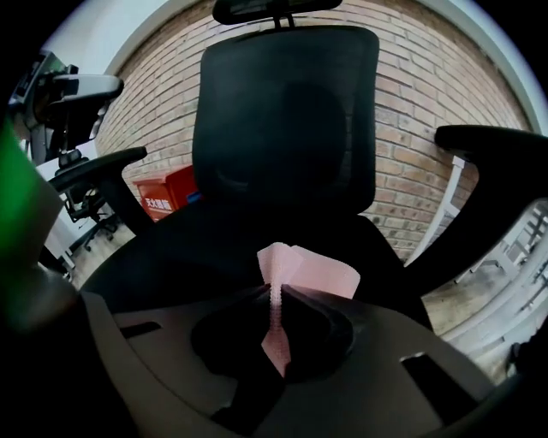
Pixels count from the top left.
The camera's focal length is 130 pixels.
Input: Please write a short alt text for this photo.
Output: Pink item in a gripper above an office chair
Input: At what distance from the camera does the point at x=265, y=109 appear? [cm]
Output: Somewhere near 25.8 cm.
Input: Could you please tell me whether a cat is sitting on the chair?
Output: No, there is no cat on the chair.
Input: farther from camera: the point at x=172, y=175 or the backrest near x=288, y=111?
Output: The point at x=172, y=175 is further.
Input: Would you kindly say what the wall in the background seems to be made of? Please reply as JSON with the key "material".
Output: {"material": "brick"}
